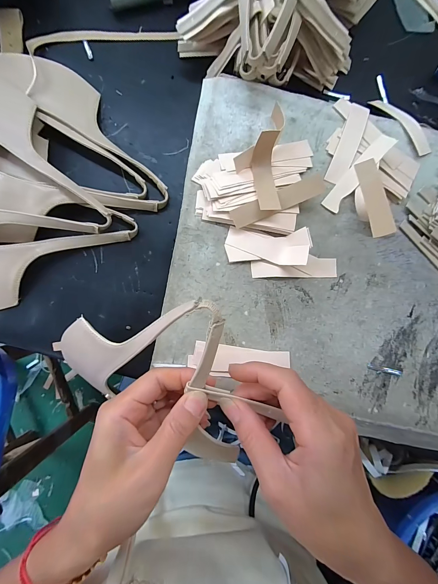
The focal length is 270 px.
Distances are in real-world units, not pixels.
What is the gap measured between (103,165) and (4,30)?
0.523 feet

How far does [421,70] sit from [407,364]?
33.0 cm

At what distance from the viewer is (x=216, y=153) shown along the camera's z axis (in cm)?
25.7

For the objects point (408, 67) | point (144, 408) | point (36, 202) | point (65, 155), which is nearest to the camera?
point (144, 408)

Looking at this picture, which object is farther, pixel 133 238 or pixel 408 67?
pixel 408 67

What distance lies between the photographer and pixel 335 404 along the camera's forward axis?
0.841ft

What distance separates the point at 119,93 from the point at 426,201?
13.04 inches

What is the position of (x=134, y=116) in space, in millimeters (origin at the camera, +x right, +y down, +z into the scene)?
(-88, -182, 282)

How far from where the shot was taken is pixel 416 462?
1.161 feet

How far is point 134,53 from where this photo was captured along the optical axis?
0.285 meters

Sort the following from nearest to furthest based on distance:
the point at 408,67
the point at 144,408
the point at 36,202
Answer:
the point at 144,408, the point at 36,202, the point at 408,67

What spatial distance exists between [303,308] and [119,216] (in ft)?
0.653

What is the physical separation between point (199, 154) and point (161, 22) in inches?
6.65

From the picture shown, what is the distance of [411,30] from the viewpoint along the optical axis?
12.10 inches

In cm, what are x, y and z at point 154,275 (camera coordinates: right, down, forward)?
(-6.5, -1.6, 27.3)

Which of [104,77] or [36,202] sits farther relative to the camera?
[104,77]

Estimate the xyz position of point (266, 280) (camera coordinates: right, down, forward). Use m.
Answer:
(0.045, -0.011, 0.257)

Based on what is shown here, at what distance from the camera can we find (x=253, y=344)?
254 millimetres

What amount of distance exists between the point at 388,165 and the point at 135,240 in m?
0.262

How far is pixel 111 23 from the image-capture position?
0.292 metres

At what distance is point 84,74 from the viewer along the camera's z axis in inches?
10.93

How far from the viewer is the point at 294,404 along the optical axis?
156mm

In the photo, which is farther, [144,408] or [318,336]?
[318,336]
